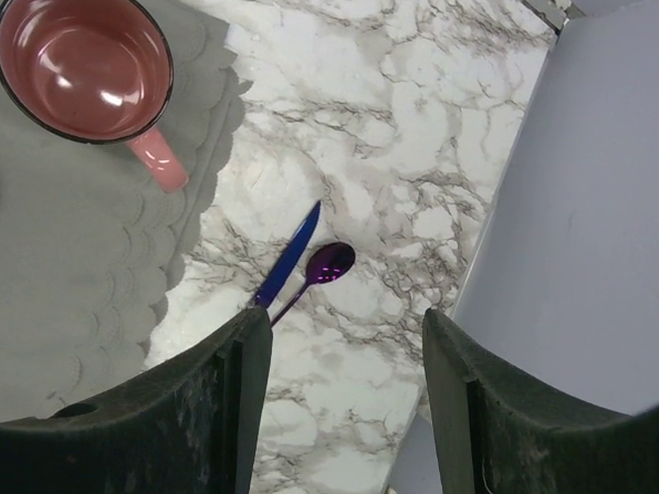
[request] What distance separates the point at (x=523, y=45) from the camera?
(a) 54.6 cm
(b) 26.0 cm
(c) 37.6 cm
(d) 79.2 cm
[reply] a
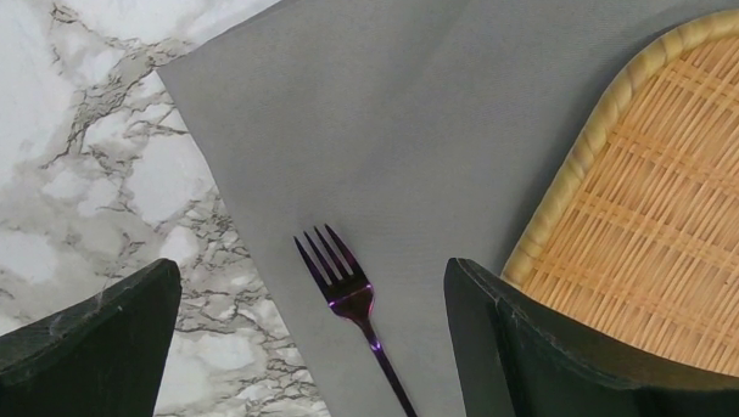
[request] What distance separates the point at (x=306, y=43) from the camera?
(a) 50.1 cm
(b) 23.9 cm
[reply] b
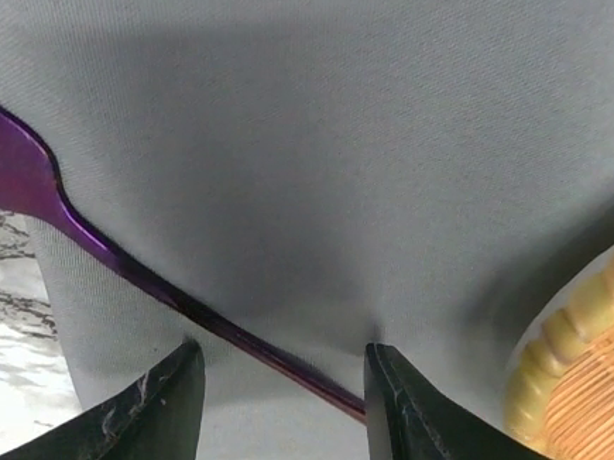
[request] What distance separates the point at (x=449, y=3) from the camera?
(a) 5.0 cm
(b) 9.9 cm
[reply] b
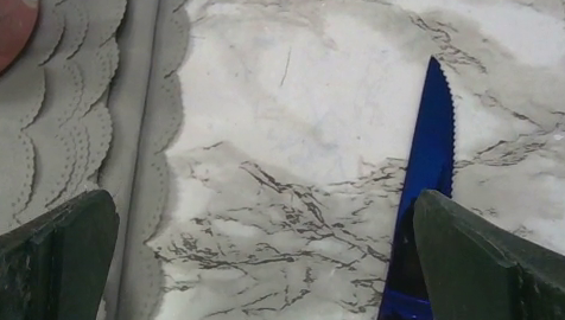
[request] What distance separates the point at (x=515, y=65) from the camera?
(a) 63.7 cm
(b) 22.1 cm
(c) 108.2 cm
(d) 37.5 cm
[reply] b
